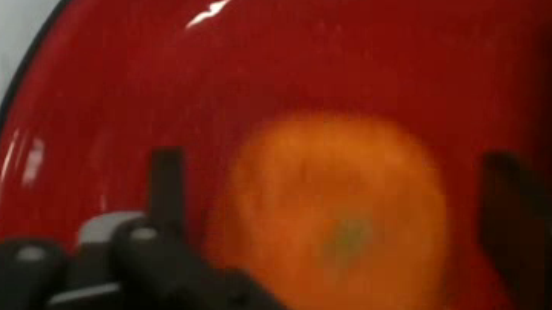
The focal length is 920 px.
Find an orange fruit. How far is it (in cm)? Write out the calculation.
Position in the image: (331, 211)
Endpoints: (207, 223), (446, 223)
Span in the image = 446 − 207 = 239 px
Real span ≈ 6.2 cm
Depth = focal length × real span / span in the image = 920 × 6.2 / 239 = 23.9 cm
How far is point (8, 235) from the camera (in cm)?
22.9
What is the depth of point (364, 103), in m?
0.263
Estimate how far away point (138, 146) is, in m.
0.259
